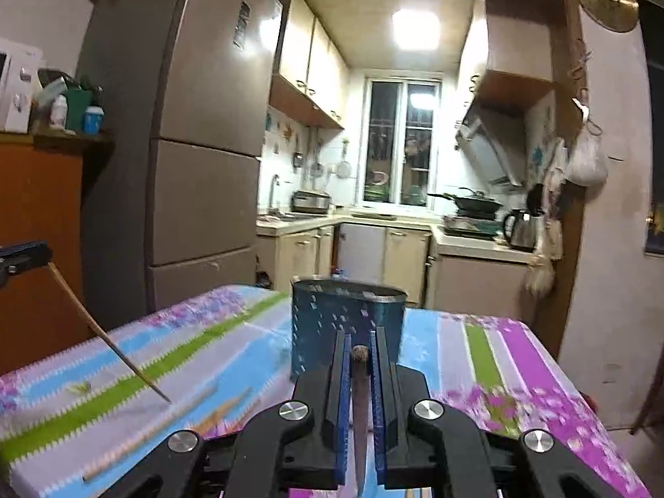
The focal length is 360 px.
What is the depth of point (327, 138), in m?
3.56
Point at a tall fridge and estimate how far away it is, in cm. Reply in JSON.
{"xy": [178, 50], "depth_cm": 81.1}
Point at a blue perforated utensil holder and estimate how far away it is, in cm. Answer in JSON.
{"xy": [324, 307], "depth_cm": 43.7}
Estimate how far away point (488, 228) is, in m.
2.12
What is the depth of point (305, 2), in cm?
205.7
